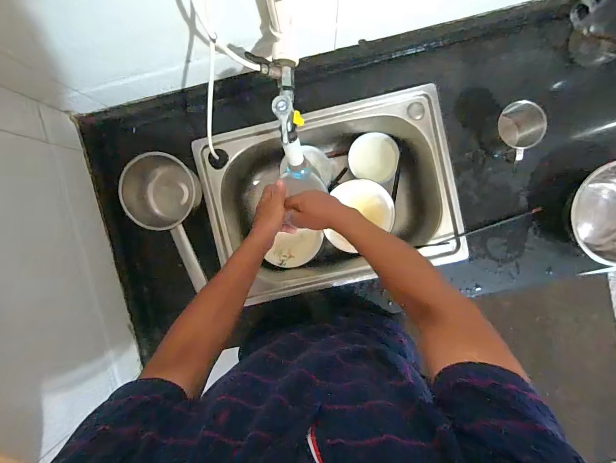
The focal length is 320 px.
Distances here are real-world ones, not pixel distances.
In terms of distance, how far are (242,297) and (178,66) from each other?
1.341 feet

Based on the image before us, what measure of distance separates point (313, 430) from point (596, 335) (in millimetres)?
1612

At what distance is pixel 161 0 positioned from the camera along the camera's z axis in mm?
452

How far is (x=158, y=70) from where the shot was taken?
54.6cm

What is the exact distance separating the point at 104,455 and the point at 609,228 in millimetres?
884

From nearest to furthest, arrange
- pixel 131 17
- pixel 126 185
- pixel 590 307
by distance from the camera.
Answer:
pixel 131 17 < pixel 126 185 < pixel 590 307

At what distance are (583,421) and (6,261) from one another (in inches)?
76.71

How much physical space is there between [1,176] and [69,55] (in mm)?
192

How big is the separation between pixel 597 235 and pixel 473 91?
1.289ft

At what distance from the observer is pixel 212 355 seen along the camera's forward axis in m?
0.439

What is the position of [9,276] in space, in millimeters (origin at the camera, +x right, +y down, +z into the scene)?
(-387, 58, 412)

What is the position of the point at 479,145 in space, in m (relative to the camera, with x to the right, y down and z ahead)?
(0.346, -0.174, 0.637)

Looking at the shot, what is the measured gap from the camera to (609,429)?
130.3 cm

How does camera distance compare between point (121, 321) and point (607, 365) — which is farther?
point (607, 365)

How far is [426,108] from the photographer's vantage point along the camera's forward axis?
24.80 inches

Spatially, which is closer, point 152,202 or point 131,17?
point 131,17

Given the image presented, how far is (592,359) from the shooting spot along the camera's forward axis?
1.309m

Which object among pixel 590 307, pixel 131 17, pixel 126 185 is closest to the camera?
pixel 131 17

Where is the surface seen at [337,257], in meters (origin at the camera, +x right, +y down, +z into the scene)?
(0.073, 0.066, 0.784)

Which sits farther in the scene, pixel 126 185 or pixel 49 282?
pixel 126 185

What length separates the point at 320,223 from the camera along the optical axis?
542 mm

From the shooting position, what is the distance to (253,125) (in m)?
0.645

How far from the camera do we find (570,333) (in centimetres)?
130.9
